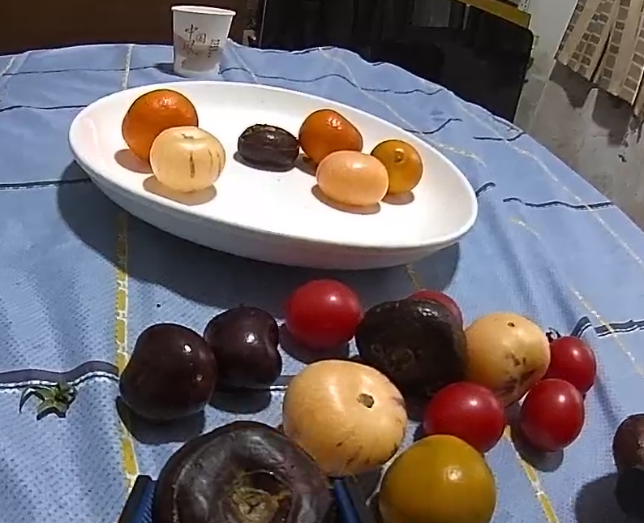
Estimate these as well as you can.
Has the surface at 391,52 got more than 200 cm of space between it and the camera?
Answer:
No
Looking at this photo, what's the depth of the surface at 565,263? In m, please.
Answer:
It's about 0.360 m away.
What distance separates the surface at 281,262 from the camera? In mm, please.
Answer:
I'd say 224 mm.
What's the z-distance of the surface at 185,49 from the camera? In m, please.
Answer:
Around 0.526 m.
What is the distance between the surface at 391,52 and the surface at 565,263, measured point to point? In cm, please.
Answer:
128.0 cm or so.
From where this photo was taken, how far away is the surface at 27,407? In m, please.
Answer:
The depth is 0.145 m.
